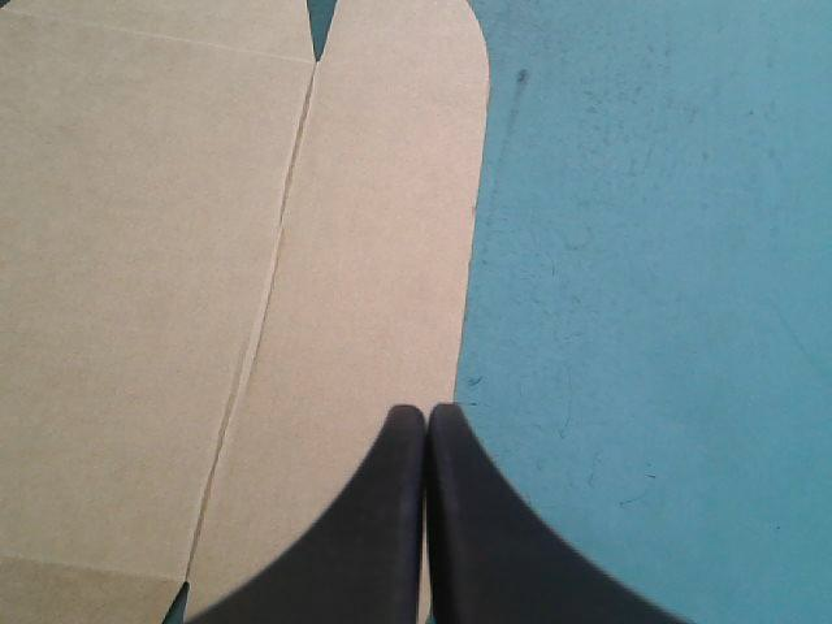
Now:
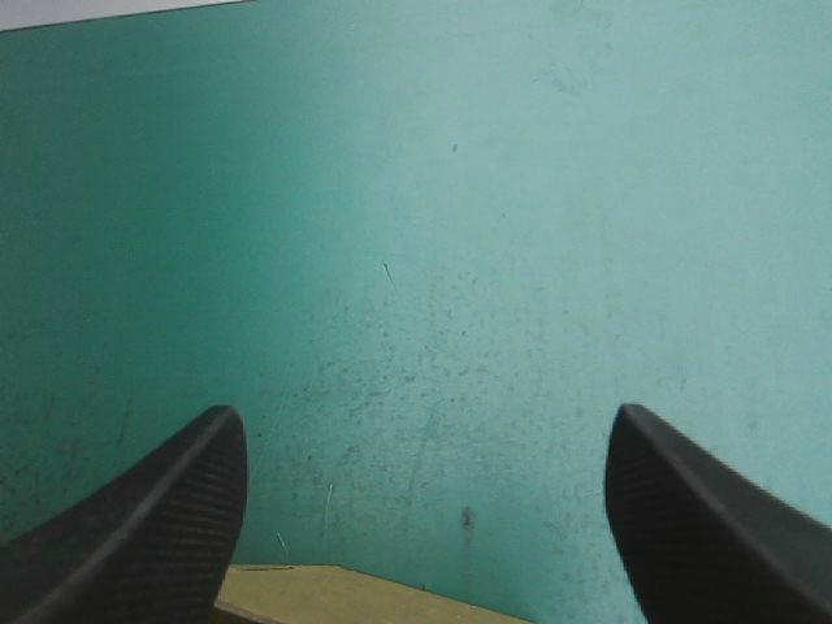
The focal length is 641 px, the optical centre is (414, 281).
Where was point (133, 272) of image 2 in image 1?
out of view
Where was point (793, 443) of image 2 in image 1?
[803, 81]
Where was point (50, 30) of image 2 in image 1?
out of view
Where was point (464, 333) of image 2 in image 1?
out of view
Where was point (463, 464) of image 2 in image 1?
[527, 39]
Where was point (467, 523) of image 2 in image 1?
[522, 76]
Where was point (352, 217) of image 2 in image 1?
out of view
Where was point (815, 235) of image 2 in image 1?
out of view
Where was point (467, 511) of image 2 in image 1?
[524, 69]
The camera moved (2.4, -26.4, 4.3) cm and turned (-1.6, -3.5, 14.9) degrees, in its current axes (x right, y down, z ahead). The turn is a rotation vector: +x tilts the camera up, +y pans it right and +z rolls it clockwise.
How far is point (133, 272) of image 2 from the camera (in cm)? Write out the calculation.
Same point in image 1: out of view, so can't triangulate
Depth by eye ≈ 39.7 cm
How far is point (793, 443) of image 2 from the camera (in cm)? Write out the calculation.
Same point in image 1: (803, 81)
Lens distortion: small
Corrected for the turn = (803, 81) rotated by (1.6, 3.5, -14.9) degrees = (792, -50)
Disparity in y = -50 - 443 = -493 px
Pixels from centre = -50 - 281 = -331 px
Depth = (focal length × move down - pixels from centre × move ahead) / disparity = (641 × (-26.4) - (-331) × 4.3) / (-493) = (-16922.4 - (-1423.3)) / (-493) = -15499.1 / (-493) = 31.4 cm
